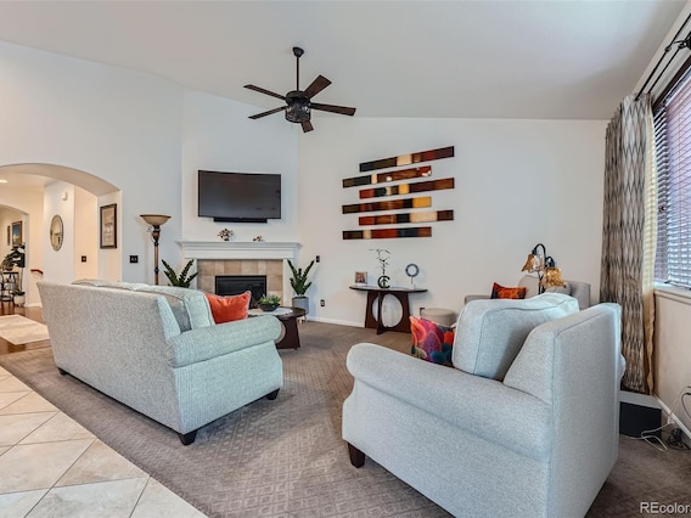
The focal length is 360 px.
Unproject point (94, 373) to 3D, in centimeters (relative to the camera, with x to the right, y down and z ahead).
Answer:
(-183, 84, 256)

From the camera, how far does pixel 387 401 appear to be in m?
1.59

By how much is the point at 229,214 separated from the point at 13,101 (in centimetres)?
265

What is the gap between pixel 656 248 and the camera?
307 cm

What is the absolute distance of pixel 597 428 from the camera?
151 cm

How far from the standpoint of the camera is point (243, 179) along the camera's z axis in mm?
5439

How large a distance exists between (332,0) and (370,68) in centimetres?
104

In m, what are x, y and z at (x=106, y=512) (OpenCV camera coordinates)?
(-1.00, 1.06, 1.47)

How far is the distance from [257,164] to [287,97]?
2.36 m

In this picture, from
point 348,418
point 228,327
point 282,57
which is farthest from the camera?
point 282,57

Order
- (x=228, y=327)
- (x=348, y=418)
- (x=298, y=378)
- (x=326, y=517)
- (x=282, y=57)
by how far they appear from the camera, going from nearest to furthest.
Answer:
(x=326, y=517) → (x=348, y=418) → (x=228, y=327) → (x=298, y=378) → (x=282, y=57)

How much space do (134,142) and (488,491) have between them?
5180 mm

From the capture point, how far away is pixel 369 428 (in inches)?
66.7

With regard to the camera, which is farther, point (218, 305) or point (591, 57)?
point (591, 57)

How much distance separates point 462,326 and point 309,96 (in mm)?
2775

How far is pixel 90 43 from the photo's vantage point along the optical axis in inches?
148

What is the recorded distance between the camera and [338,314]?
18.2 feet

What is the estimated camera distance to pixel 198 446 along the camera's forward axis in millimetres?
1992

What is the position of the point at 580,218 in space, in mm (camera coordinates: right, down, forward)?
(2689, -468, 4288)

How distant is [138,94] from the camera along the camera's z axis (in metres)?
4.59

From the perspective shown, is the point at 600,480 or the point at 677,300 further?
the point at 677,300

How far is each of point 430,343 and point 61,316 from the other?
2854mm

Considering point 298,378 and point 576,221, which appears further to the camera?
point 576,221
